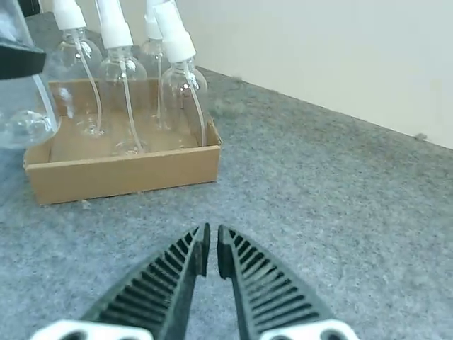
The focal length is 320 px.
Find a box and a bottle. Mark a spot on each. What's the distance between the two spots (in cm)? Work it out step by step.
Box: at (69, 168), depth ≈ 24.0 cm
Bottle: at (185, 85), depth ≈ 26.0 cm
Offset in the image plane ≈ 10.7 cm
Depth offset = 26.0 - 24.0 = 2.0 cm
Total distance = sqrt(offset in the image plane^2 + depth offset^2) = sqrt(10.7^2 + 2.0^2) = 10.9 cm
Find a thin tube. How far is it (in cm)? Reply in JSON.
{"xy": [73, 31], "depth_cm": 27.9}
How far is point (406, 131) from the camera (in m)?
0.409
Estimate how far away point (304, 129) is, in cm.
40.7
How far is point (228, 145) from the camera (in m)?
0.360
